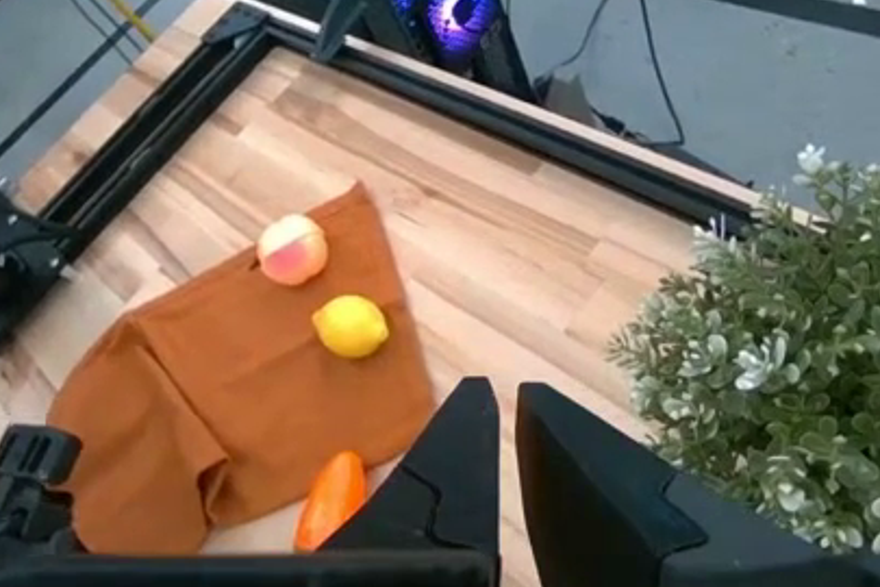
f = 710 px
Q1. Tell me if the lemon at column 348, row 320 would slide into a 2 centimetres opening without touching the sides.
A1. no

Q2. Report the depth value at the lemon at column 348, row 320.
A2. 48.4 centimetres

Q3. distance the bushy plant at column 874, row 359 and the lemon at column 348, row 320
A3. 33.1 centimetres

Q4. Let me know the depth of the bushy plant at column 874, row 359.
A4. 20.8 centimetres

